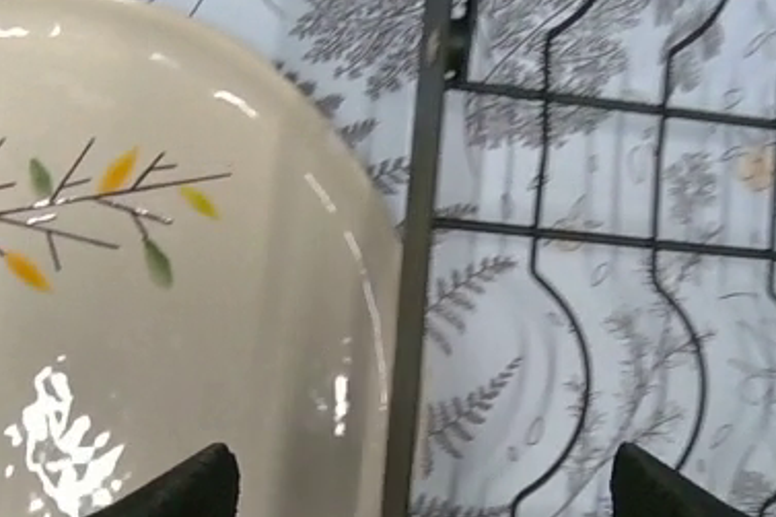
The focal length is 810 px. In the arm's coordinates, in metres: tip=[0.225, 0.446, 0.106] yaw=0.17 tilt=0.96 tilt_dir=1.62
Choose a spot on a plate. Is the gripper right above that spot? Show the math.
Plate: pixel (79, 250)
Going straight down, the gripper lands at: (375, 447)
Offset right in the image: about -0.080 m
Offset up in the image: about 0.053 m
Image right, in the arm's axes = (cos(yaw), sin(yaw)) = (cos(0.17), sin(0.17)) = (0.986, 0.169)
Image up, in the arm's axes = (-sin(yaw), cos(yaw)) = (-0.169, 0.986)
Move = offset right * image right + offset up * image up = -0.080 * (0.986, 0.169) + 0.053 * (-0.169, 0.986) = (-0.088, 0.039) m
Goal = tip + move = (0.225, 0.446) + (-0.088, 0.039) = (0.137, 0.485) m
Length of the move = sqrt((-0.088)^2 + 0.039^2) = 0.096 m
Lined up (within 0.02 m)? 0.096 >= 0.02, so no
